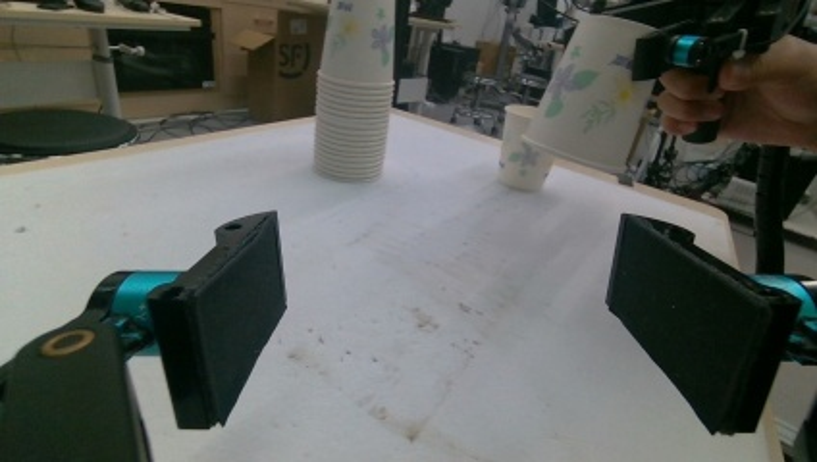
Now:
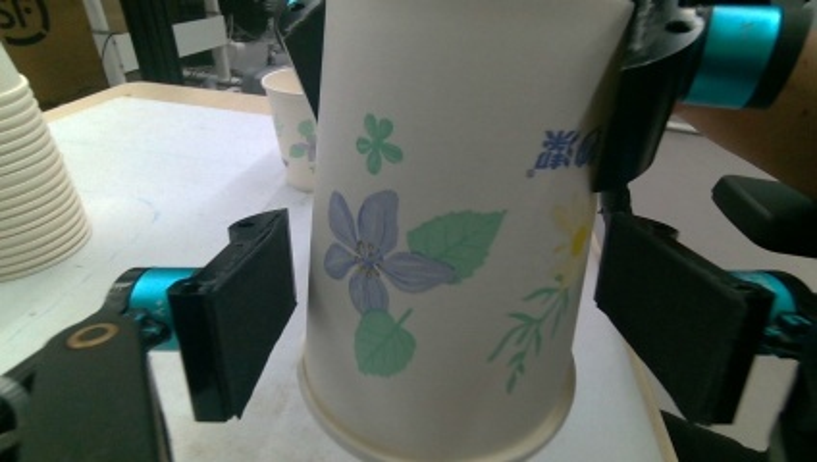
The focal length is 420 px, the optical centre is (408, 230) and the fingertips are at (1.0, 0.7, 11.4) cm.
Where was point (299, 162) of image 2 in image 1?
[513, 165]
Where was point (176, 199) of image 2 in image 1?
[427, 170]
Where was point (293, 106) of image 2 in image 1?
[521, 125]
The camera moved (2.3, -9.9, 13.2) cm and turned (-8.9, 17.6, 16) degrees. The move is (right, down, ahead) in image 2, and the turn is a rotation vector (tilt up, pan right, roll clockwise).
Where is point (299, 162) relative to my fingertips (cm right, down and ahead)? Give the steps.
In image 1: (513, 165)
Lens distortion: small
Corrected for the turn = (513, 165) rotated by (8.9, -17.6, -16) degrees = (353, 89)
Shift in y = 89 - 162 = -73 px
Pixels from centre = 89 - 230 = -141 px
Depth = (focal length * move down - pixels from centre * move ahead) / shift = (420 * (-9.9) - (-141) * 13.2) / (-73) = (-4158 - (-1861.2)) / (-73) = -2296.8 / (-73) = 31.5 cm
Right of the camera = (x - centre x) * depth / focal length = (299 - 408) * 31.5 / 420 = -8.2 cm
Down from the camera = (y - centre y) * depth / focal length = (162 - 230) * 31.5 / 420 = -5.1 cm
Offset = (right, down, depth) - fingertips = (-8.2, -5.1, 31.5) - (1.0, 0.7, 11.4) = (-9.2, -5.8, 20.1) cm
Between the fingers? no
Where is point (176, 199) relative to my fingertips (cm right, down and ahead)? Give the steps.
In image 1: (427, 170)
Lens distortion: small
Corrected for the turn = (427, 170) rotated by (8.9, -17.6, -16) degrees = (266, 113)
Shift in x = 266 - 176 = 90 px
Pixels from centre = 266 - 408 = -142 px
Depth = (focal length * move right - pixels from centre * move ahead) / shift = (420 * 2.3 - (-142) * 13.2) / 90 = (966 - (-1874.4)) / 90 = 2840.4 / 90 = 31.6 cm
Right of the camera ~ -17.7 cm
Down from the camera ~ -2.4 cm
Offset = (right, down, depth) - fingertips = (-17.7, -2.4, 31.6) - (1.0, 0.7, 11.4) = (-18.7, -3.1, 20.2) cm
Between the fingers? no
